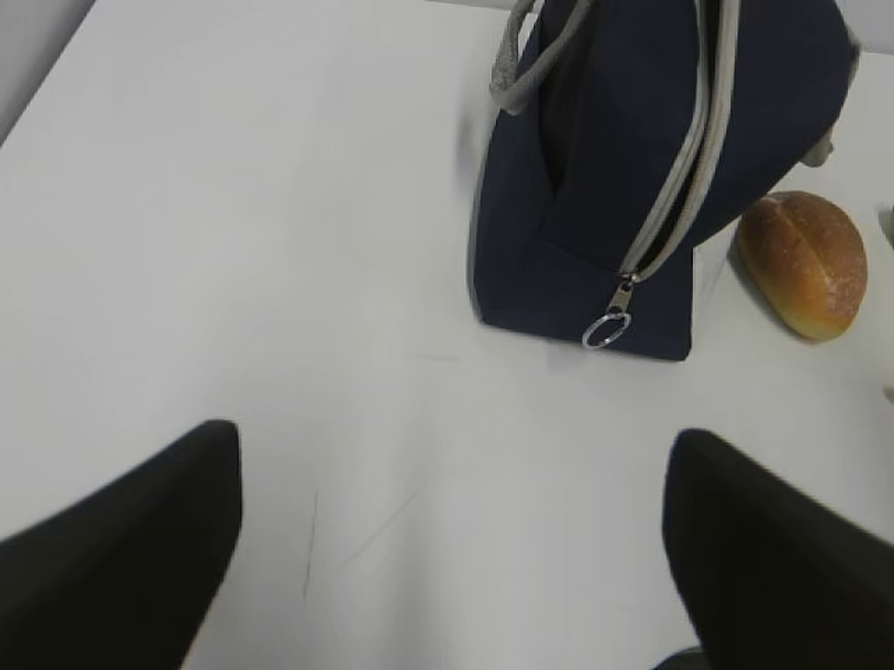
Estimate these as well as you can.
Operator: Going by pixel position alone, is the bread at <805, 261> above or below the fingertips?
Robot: Above
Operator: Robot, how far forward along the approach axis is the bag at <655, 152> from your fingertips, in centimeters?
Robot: 20.4
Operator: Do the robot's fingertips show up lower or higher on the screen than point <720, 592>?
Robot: Higher
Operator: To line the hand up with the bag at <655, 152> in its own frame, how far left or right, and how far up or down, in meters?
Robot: right 0.087, up 0.030
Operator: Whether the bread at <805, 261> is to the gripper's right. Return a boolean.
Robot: True
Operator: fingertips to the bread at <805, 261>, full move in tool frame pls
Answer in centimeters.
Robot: right 22.3, down 5.5, forward 32.2
